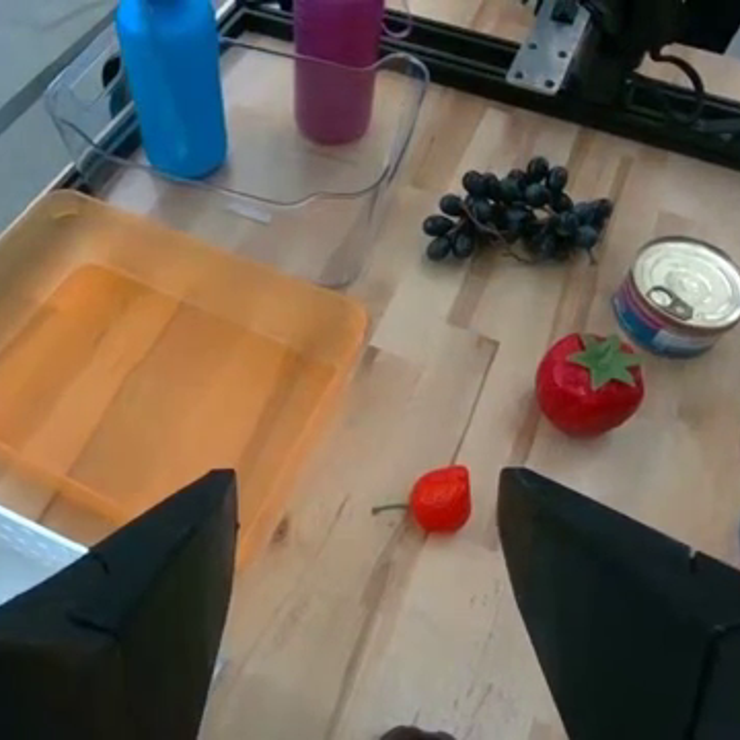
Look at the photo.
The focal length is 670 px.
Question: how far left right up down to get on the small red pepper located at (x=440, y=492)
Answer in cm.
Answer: Slide 6.6 cm right and 14.5 cm down.

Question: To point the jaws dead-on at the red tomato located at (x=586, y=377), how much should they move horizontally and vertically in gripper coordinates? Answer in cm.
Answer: The gripper should go 15.9 cm right and 8.6 cm down.

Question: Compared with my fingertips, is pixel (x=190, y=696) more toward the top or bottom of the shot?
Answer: Pixel (x=190, y=696) is closer to the bottom edge than the fingertips.

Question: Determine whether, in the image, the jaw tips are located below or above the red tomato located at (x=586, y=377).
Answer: The jaw tips appear below the red tomato located at (x=586, y=377) in the image.

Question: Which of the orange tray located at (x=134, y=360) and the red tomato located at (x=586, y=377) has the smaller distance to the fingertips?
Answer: Go with the red tomato.

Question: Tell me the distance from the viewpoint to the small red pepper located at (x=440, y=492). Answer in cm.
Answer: I'd say 39.6 cm.

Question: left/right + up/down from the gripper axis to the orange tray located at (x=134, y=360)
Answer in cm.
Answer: Go 13.9 cm left and 9.8 cm down.

